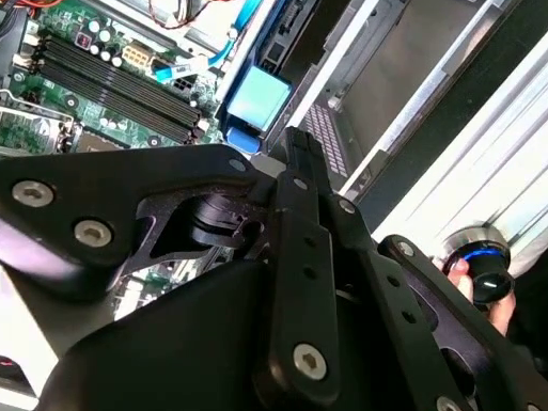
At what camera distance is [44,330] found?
66mm

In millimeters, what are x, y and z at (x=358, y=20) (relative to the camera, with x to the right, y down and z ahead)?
(38, -82, 184)

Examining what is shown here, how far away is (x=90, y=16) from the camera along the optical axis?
30.8 centimetres

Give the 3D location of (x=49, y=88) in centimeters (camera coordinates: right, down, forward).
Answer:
(-18.5, -9.7, 33.9)

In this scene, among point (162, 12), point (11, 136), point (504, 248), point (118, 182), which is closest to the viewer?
point (118, 182)

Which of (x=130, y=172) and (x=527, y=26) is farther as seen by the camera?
(x=527, y=26)

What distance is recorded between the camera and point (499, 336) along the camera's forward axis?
0.342ft

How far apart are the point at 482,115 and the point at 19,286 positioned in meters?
0.394

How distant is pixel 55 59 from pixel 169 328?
0.328 m

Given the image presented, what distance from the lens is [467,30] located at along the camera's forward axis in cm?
17.4

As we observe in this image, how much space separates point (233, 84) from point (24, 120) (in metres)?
0.245

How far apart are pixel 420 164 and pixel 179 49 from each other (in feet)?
0.723

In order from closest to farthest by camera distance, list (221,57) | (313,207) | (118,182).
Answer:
(118,182) → (313,207) → (221,57)

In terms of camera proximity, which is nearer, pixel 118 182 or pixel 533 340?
pixel 118 182

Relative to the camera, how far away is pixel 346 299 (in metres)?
0.096

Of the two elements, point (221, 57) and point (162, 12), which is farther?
point (162, 12)

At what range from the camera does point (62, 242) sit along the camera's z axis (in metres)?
0.068

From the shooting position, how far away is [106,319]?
7.3 cm

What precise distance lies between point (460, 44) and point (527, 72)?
0.225 m

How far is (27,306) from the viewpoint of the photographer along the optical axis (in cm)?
6.7

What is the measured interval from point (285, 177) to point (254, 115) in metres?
0.093

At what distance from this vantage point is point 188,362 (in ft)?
0.211

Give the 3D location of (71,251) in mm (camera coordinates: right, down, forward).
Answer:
(-33, 7, 67)
